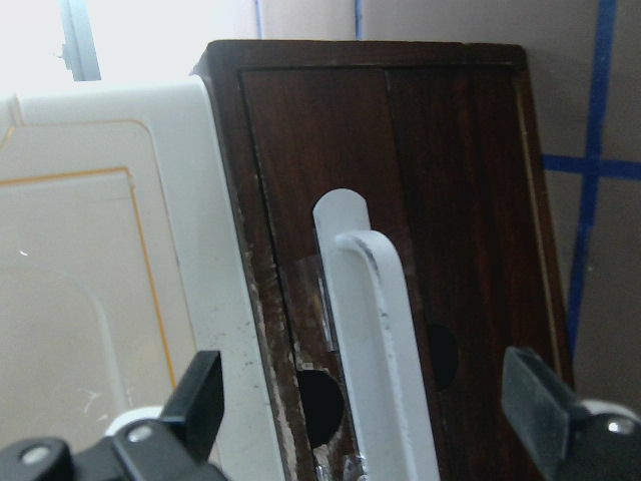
How far from the camera would you say point (604, 198) is in mm? Digits only.
Answer: 272
How far from the camera would you say point (169, 316) is in mm? Digits only.
Answer: 198
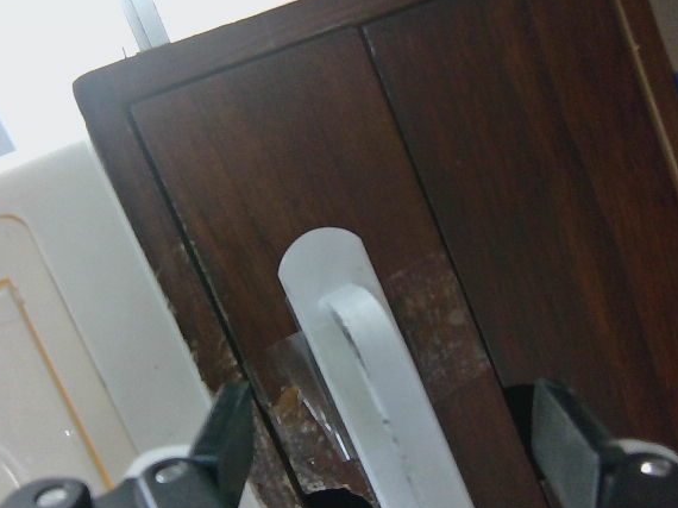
How far from the camera would you say point (311, 411) is in mm? Digits only.
Answer: 184
How far from the camera would you say point (635, 208) is in mm? Digits only.
Answer: 211
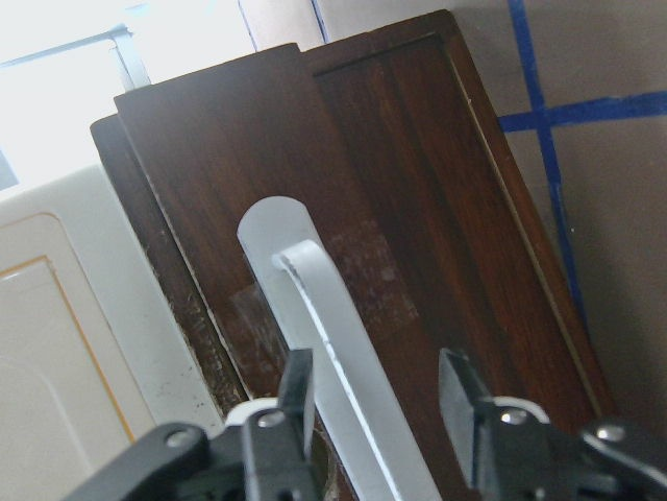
How far from the camera would you say point (416, 33) is in mm? Digits only.
Answer: 272
How far from the camera would you say point (582, 462) is in mm? Digits only.
Answer: 100
